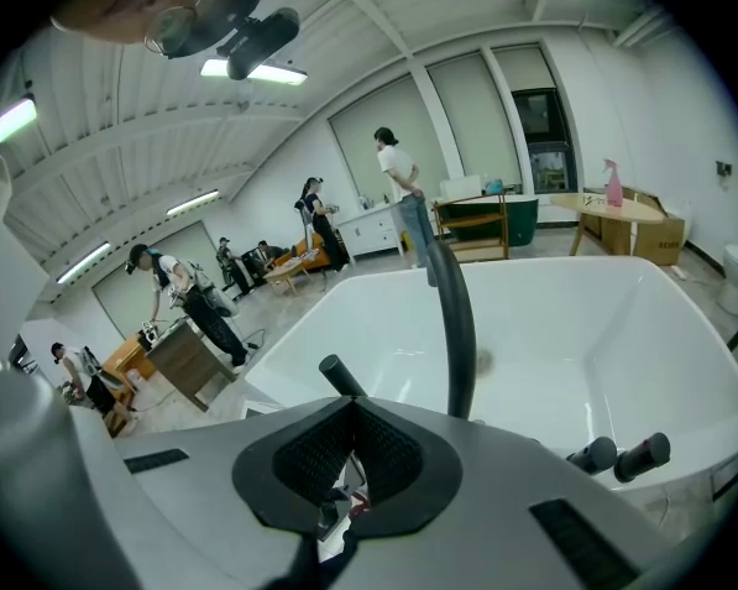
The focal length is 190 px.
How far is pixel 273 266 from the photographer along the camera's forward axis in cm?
399.0

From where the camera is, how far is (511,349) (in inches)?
26.64

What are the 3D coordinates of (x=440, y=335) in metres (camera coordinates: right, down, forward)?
(0.342, 0.192, 0.853)

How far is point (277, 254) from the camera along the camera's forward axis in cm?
419.9

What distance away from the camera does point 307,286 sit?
305.3 cm

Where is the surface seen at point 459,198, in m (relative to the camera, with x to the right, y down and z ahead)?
(0.841, -0.899, 1.569)

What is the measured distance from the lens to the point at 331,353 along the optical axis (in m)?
0.826

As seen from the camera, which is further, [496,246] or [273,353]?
[496,246]

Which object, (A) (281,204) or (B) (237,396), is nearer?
(B) (237,396)

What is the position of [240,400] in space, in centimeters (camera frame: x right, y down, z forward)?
(-105.3, 86.0, 121.6)

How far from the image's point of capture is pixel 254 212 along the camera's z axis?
4.135m

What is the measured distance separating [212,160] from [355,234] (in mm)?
2959

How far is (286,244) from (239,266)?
138.1 centimetres

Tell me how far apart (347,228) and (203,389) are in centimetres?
290.9

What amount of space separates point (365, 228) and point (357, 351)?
2.245 m

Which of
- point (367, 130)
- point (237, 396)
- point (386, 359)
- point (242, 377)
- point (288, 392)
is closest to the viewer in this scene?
point (288, 392)

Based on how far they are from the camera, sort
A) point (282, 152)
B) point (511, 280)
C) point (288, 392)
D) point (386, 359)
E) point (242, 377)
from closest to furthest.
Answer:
point (288, 392) → point (511, 280) → point (386, 359) → point (242, 377) → point (282, 152)

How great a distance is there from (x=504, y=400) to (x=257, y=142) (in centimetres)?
465.4

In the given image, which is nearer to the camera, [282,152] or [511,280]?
[511,280]

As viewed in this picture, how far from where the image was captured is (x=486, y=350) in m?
0.740

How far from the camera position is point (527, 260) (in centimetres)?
59.3

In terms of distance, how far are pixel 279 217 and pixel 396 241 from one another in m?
2.927

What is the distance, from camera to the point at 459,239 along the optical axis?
210.0cm
